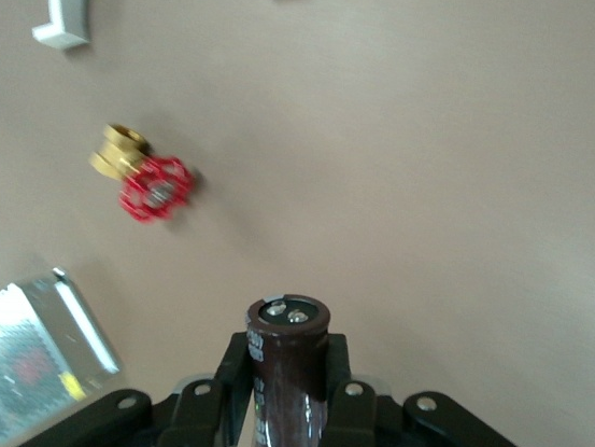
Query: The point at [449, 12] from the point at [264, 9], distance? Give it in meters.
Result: Roughly 0.122 m
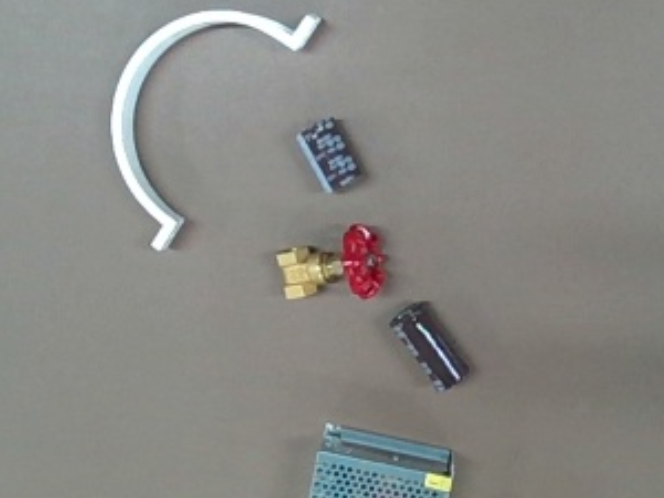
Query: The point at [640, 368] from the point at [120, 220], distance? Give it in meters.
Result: Roughly 0.399 m
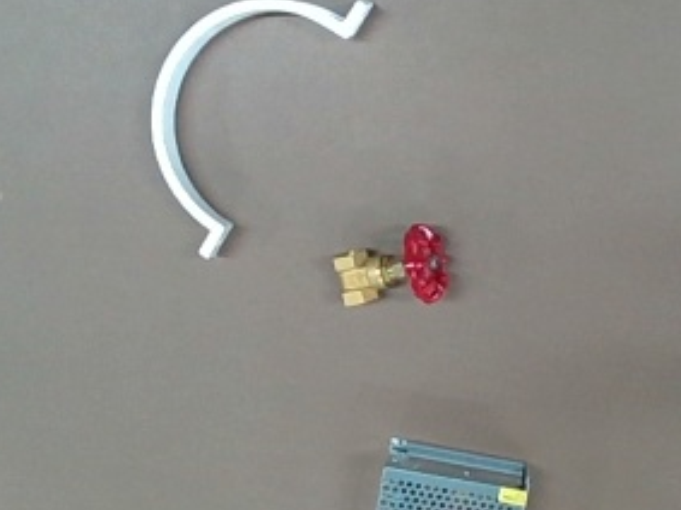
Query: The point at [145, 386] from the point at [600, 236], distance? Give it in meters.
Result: Roughly 0.337 m
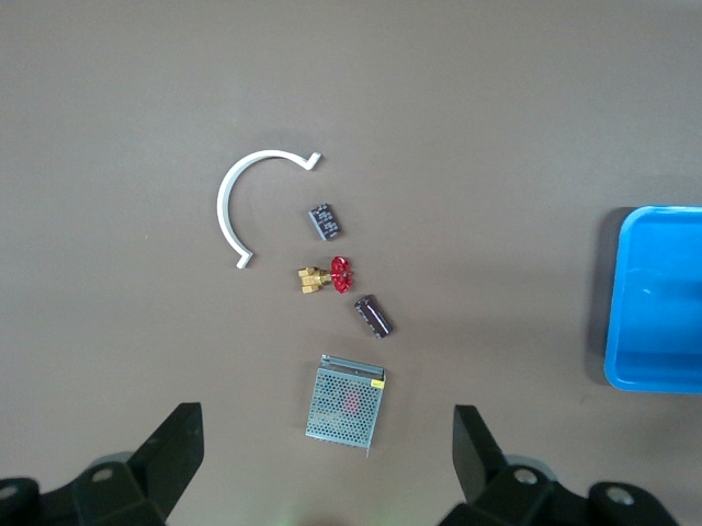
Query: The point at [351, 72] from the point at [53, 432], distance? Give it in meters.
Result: Roughly 0.741 m
